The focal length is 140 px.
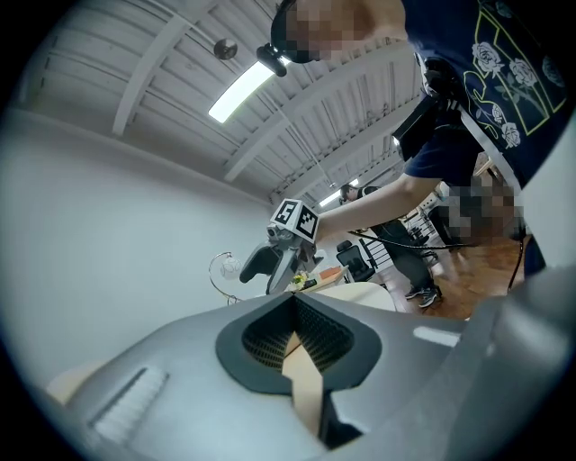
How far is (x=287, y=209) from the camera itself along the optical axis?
248 millimetres

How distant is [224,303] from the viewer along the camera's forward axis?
1194 mm

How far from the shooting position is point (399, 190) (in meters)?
0.226

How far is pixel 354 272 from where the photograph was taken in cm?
202.7

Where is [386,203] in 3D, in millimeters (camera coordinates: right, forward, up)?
(205, 245, 52)

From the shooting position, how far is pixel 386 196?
243 millimetres

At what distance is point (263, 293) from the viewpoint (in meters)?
1.702

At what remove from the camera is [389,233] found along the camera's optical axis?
98.4 centimetres

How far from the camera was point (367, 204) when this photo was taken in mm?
263

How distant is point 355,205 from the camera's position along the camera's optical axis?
0.275m
